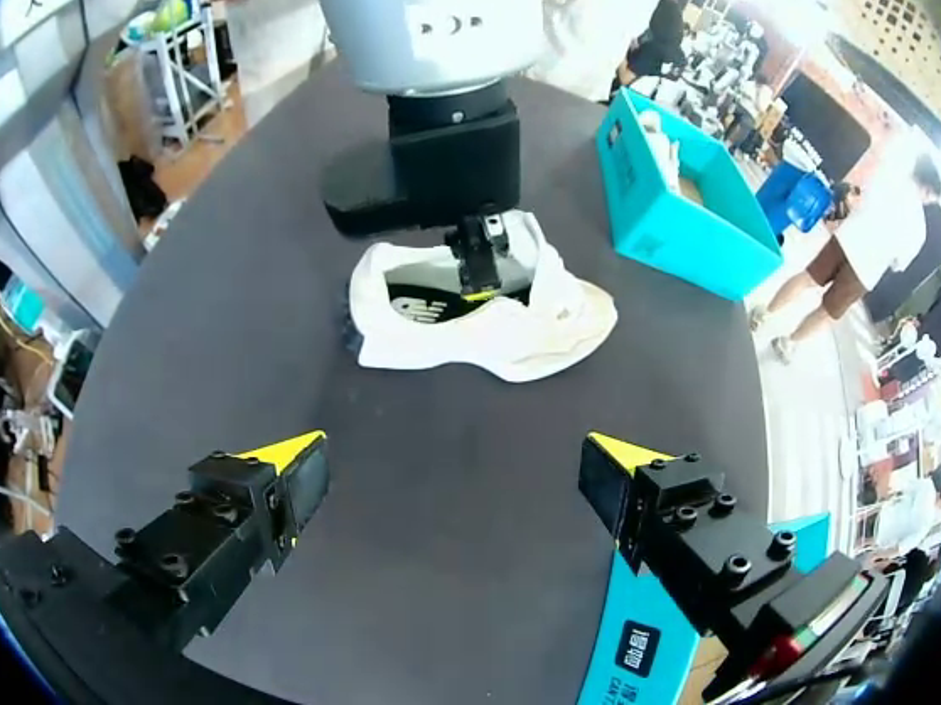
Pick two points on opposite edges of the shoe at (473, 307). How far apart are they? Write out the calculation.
Actual size ≈ 22.0 cm
Opposite edges: (358, 335), (581, 281)
Size in the image = √((581 - 358)² + (335 - 281)²) = 229 px
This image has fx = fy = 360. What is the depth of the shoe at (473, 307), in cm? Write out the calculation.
Distance from the camera = focal length · actual size / size in the image = 360 · 22.0 / 229 = 34.6 cm
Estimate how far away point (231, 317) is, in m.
0.336
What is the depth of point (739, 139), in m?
3.262
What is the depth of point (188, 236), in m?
0.369
